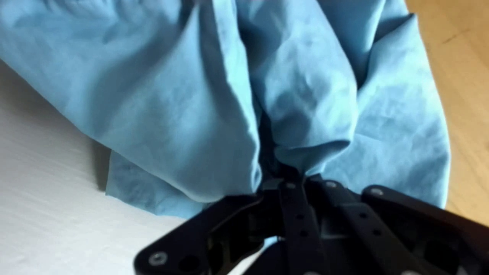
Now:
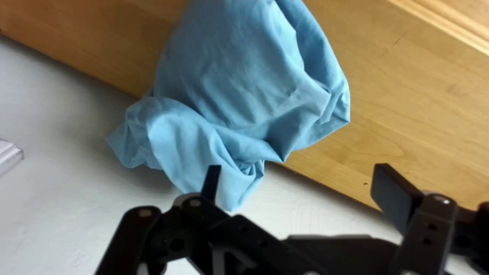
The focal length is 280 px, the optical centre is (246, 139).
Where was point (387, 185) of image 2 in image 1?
on the gripper
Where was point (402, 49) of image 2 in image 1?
[449, 52]
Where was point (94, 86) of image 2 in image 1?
out of view
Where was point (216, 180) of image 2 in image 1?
on the gripper
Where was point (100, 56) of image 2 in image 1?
out of view
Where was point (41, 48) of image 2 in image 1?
out of view
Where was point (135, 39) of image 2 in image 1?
out of view
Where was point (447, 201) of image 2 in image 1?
on the gripper
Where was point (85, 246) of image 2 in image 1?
out of view
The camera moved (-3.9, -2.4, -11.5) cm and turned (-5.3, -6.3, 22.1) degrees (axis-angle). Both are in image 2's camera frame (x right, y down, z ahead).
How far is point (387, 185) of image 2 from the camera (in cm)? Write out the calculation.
In image 1: it moves with the camera, so can't triangulate
Depth ≈ 14.3 cm
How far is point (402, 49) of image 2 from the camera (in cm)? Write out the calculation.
In image 1: (449, 52)
Lens distortion: small
With the camera's turn undone = (449, 52) rotated by (5.3, 6.3, -22.1) degrees = (450, -73)
Shift in y = -73 - 49 = -122 px
Pixels from centre = -73 - 139 = -212 px
Depth = (focal length · move down - pixels from centre · move ahead) / shift = (280 · (-2.4) - (-212) · (-11.5)) / (-122) = (-672 - 2438) / (-122) = -3110 / (-122) = 25.5 cm
